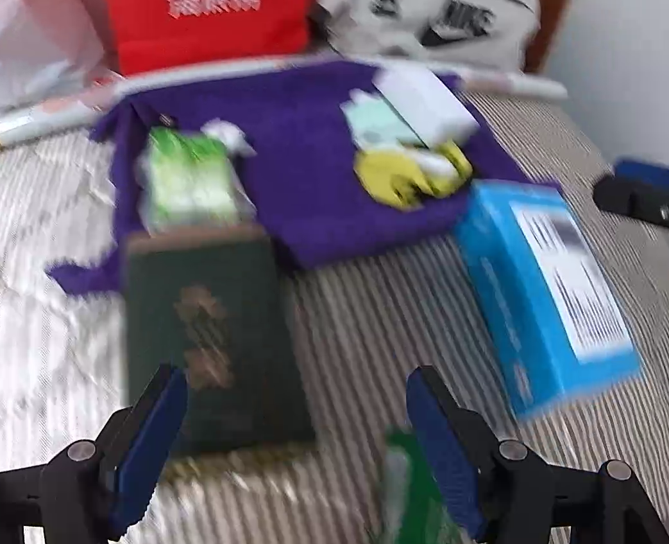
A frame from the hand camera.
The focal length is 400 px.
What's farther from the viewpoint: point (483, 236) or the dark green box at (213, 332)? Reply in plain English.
Point (483, 236), by depth.

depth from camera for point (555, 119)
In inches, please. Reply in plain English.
That's 19.8 in.

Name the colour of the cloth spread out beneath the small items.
Purple

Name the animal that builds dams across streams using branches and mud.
Beaver

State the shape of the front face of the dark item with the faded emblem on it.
Rectangular

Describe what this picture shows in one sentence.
A two-fingered gripper reaches over a striped surface holding several boxes, a spread-out cloth and small packets, with bags and a long pale roll behind them.

